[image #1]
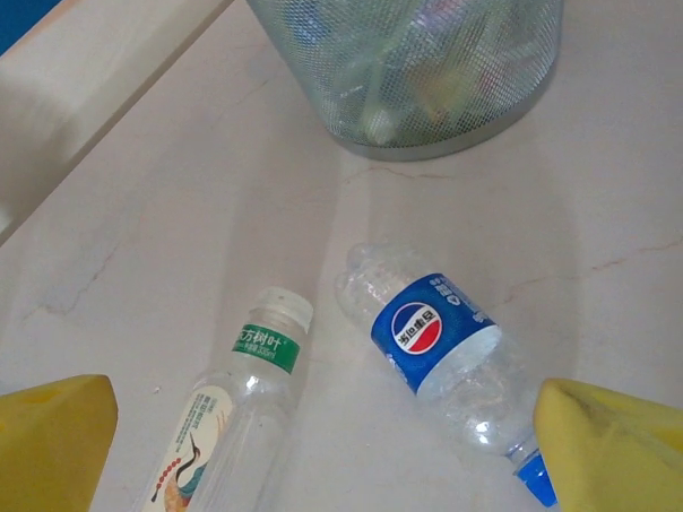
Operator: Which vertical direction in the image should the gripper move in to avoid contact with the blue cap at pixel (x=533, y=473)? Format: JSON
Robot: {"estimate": "up"}
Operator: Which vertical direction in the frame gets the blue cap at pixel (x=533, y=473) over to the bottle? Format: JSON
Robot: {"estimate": "up"}
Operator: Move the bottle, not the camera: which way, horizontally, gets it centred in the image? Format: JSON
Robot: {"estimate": "left"}
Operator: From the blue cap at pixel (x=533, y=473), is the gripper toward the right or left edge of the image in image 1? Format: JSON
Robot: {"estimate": "left"}
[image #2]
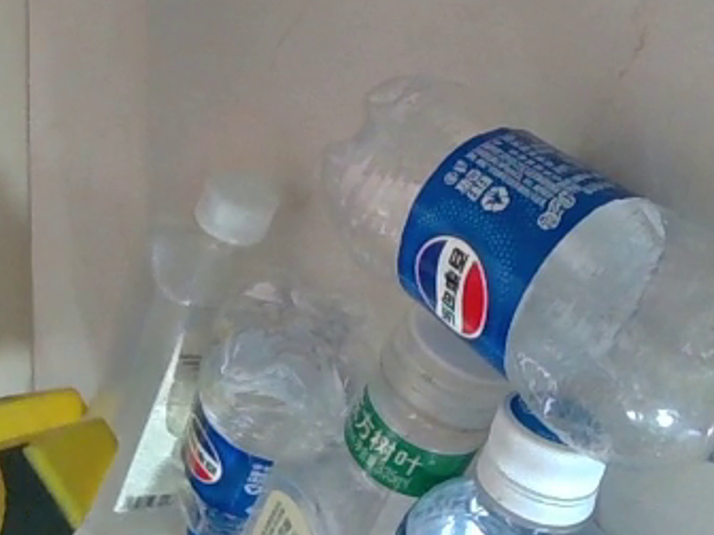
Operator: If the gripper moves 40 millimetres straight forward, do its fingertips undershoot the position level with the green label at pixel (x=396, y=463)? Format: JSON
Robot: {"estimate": true}
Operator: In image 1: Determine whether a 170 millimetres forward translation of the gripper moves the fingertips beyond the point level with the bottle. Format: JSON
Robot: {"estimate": true}
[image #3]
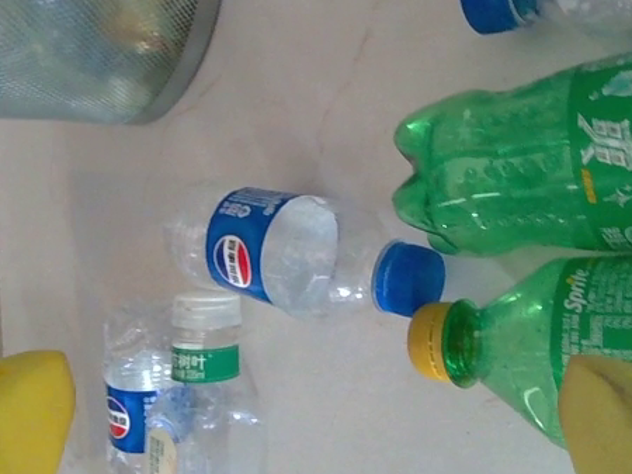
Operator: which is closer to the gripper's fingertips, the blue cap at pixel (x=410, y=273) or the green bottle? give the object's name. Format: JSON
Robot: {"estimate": "green bottle"}
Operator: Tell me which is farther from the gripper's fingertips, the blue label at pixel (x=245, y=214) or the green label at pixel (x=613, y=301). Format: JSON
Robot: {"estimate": "blue label"}
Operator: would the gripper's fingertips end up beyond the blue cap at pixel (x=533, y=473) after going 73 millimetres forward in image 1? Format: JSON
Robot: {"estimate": true}
